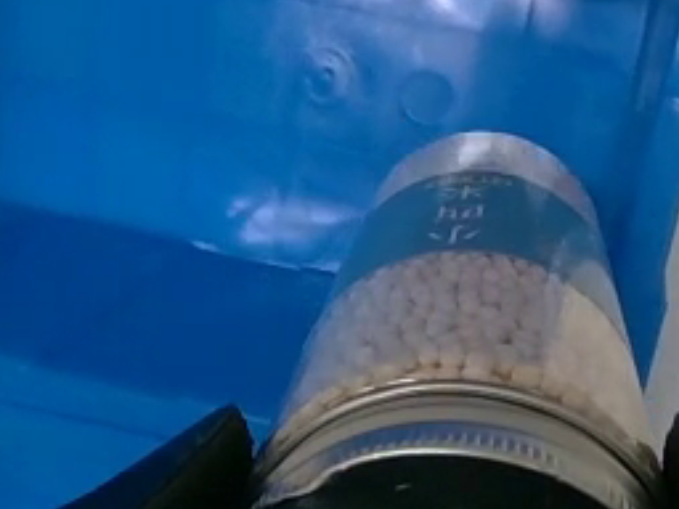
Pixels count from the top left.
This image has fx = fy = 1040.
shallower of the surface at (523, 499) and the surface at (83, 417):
the surface at (523, 499)
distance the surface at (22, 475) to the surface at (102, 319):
13.6 cm
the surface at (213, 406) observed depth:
25.0 cm
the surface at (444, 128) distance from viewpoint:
32.8 cm
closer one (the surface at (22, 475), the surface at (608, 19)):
the surface at (608, 19)
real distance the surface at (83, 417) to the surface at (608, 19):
18.5 cm
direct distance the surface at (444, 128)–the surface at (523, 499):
23.3 cm
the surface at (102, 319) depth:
29.0 cm
